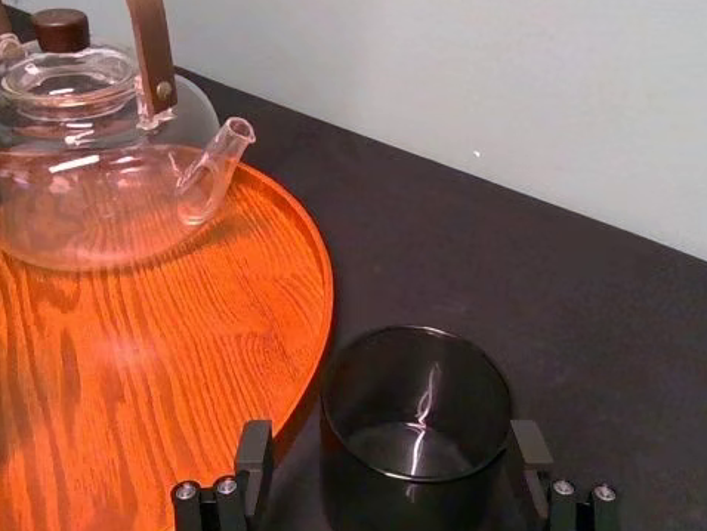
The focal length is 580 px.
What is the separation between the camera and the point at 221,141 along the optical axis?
0.953ft

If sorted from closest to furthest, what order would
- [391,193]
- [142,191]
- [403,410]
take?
[403,410] < [142,191] < [391,193]

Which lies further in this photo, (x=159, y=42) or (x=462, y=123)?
(x=462, y=123)

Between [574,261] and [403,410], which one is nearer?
[403,410]

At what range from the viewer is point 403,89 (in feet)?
1.452

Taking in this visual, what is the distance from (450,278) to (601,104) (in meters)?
0.148

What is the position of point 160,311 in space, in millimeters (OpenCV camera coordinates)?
(-101, 24, 308)

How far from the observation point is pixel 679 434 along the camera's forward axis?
252 millimetres

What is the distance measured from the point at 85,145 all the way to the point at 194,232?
0.073 m

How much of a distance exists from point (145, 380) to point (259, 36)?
0.349 metres

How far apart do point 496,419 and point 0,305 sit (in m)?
0.258

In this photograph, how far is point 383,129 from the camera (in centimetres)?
47.4

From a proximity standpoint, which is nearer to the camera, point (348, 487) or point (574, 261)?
point (348, 487)

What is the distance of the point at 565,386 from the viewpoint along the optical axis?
0.896 ft

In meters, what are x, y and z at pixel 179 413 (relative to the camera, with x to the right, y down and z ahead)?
(-0.076, 0.065, 0.256)

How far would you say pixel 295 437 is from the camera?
24.8cm

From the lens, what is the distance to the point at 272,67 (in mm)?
517

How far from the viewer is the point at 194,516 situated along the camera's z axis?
14.6 cm

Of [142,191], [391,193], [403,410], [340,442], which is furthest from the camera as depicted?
[391,193]

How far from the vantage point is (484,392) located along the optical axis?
0.223 m

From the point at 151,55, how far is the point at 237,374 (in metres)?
0.156

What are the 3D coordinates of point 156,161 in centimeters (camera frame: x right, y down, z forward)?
(-10.2, -5.4, 30.3)
